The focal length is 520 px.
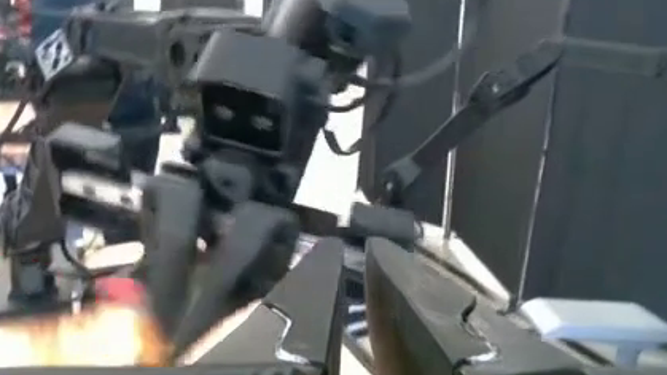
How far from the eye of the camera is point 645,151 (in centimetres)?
196.0

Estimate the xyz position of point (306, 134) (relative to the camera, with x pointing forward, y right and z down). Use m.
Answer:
(0.263, -0.014, -0.027)

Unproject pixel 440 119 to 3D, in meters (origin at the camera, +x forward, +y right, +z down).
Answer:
(2.925, 0.598, -0.382)

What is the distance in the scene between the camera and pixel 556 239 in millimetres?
2332

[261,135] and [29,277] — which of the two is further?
[29,277]

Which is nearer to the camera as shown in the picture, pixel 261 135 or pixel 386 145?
pixel 261 135

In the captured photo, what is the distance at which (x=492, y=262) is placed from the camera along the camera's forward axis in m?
2.764

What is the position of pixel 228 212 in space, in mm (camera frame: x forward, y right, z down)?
(262, -54, 13)

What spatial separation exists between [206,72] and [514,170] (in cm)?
244.4

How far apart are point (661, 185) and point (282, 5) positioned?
206.4cm

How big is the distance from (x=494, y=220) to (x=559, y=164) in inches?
22.31

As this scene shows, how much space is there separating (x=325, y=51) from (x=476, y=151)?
8.719 feet

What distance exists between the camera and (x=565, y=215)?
7.427 feet

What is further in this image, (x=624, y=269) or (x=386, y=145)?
(x=386, y=145)

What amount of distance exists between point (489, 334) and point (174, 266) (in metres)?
0.208

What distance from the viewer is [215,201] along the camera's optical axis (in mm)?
267

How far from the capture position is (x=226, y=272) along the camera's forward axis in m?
0.240

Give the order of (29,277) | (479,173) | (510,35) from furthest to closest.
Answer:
1. (479,173)
2. (510,35)
3. (29,277)

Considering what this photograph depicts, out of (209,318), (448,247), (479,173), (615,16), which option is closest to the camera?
(209,318)

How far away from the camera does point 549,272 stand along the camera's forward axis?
7.823ft

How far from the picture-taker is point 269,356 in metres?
0.060

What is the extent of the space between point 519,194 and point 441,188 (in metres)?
0.732

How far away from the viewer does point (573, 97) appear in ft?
7.067
